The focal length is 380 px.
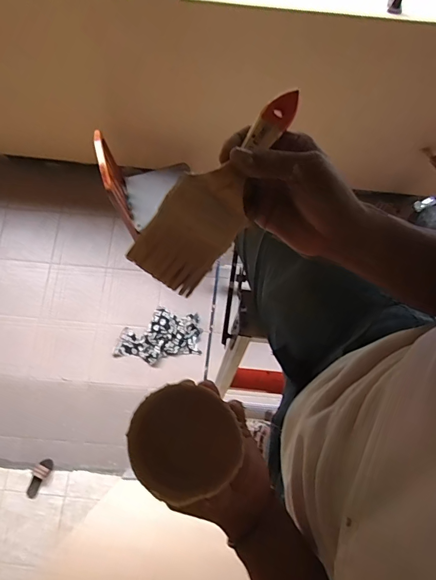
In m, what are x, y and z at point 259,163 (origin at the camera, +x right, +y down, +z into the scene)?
(0.033, -0.100, 0.302)

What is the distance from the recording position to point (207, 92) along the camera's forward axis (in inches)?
78.73

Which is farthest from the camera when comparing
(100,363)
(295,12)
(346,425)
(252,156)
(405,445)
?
(100,363)

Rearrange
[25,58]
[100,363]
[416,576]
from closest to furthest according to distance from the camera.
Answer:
1. [416,576]
2. [25,58]
3. [100,363]

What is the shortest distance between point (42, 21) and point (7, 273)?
4.973ft

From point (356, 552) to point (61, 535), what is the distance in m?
2.50

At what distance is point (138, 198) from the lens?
2.21m

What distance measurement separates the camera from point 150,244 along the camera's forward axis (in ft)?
0.94

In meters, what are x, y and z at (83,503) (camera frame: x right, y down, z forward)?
(-0.793, 1.260, 2.243)

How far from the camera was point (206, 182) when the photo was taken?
0.30m

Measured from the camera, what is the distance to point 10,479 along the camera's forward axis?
228.1 centimetres

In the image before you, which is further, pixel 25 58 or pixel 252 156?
pixel 25 58

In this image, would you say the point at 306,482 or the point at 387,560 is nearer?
the point at 387,560

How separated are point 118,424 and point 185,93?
1953 millimetres

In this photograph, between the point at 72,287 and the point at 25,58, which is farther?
the point at 72,287

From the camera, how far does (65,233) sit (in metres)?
2.59

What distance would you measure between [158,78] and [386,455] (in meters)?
2.09

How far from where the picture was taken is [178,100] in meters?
2.06

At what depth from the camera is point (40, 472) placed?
230.2 centimetres

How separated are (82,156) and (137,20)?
1167 millimetres

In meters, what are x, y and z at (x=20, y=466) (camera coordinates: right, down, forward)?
(-1.197, 1.075, 2.309)

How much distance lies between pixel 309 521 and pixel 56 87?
96.39 inches

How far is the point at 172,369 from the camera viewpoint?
2363mm
